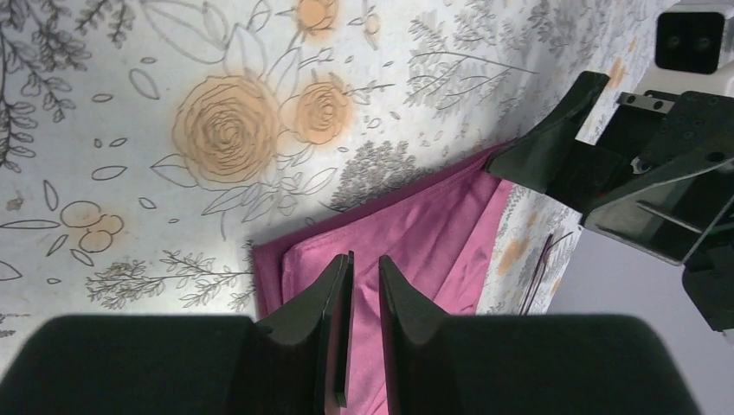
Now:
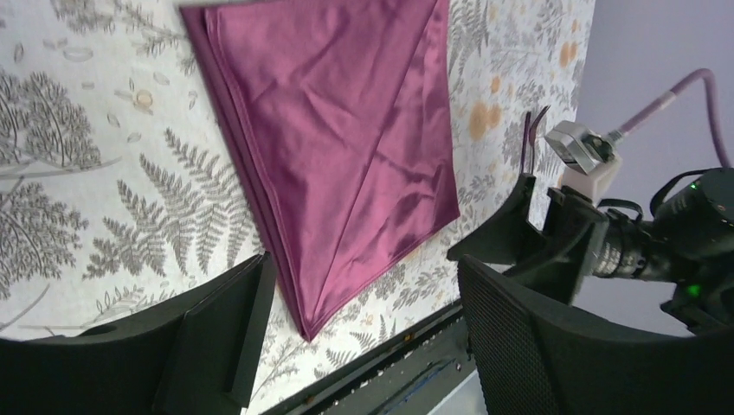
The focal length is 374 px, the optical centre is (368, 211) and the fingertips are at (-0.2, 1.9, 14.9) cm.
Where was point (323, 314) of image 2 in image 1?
out of view
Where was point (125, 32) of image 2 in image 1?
[176, 287]
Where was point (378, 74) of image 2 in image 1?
[438, 250]
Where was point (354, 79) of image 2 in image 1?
[413, 263]
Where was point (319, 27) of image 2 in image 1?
[397, 228]
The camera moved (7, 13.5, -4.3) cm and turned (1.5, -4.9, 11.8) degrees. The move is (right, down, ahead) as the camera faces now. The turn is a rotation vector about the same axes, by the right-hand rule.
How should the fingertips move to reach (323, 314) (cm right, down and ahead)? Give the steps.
In image 1: out of view, so can't triangulate
Depth ~ 31.3 cm
Right of the camera = (x - centre x) * depth / focal length = (323 - 368) * 31.3 / 374 = -3.8 cm
Down from the camera = (y - centre y) * depth / focal length = (314 - 211) * 31.3 / 374 = 8.6 cm
Offset = (right, down, depth) - fingertips = (-3.8, 8.6, 31.3) - (-0.2, 1.9, 14.9) = (-3.6, 6.7, 16.4) cm
Between the fingers? no
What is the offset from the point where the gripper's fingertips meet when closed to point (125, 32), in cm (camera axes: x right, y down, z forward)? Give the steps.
In image 1: (176, 287)
Lens distortion: small
Corrected for the turn = (176, 287) rotated by (-1.5, 4.9, -11.8) degrees = (233, 328)
Shift in y = 328 - 32 = 296 px
Pixels from centre = 328 - 211 = 117 px
Depth = (focal length * move down - pixels from centre * move ahead) / shift = (374 * 13.5 - 117 * (-4.3)) / 296 = (5049 - (-503.1)) / 296 = 5552.1 / 296 = 18.8 cm
Right of the camera ~ -12.4 cm
Down from the camera ~ -9.2 cm
Offset = (right, down, depth) - fingertips = (-12.4, -9.2, 18.8) - (-0.2, 1.9, 14.9) = (-12.2, -11.1, 3.9) cm
Between the fingers? no
